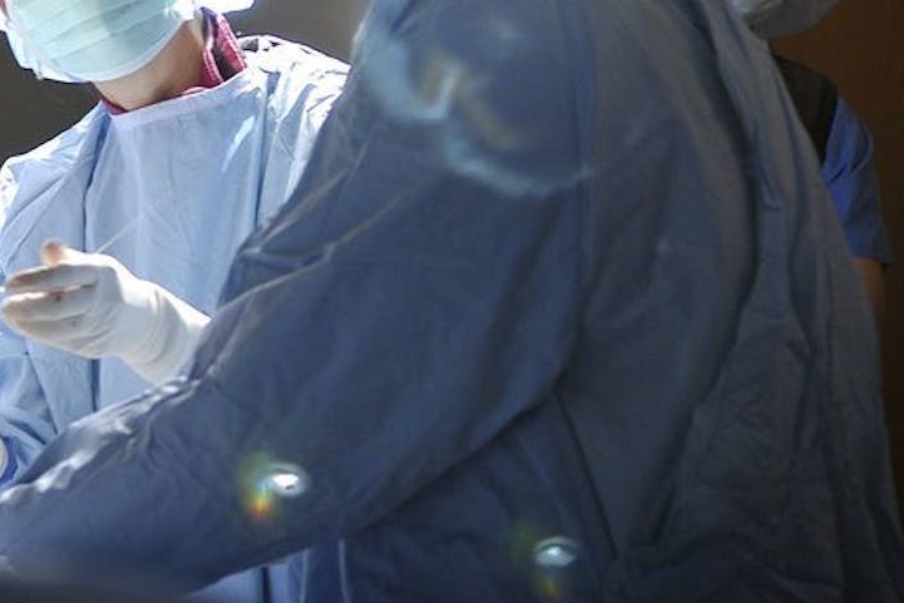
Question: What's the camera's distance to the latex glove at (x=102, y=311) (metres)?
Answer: 1.81 m or so.

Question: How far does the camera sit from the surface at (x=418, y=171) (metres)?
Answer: 1.53 m.

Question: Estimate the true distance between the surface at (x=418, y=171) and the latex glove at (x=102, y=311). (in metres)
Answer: Just about 0.39 m.

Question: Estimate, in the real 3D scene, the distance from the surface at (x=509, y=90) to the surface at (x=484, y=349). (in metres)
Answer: Roughly 0.17 m.

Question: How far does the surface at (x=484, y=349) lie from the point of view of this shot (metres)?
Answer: Roughly 1.50 m.

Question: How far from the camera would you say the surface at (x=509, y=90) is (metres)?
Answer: Roughly 1.53 m.

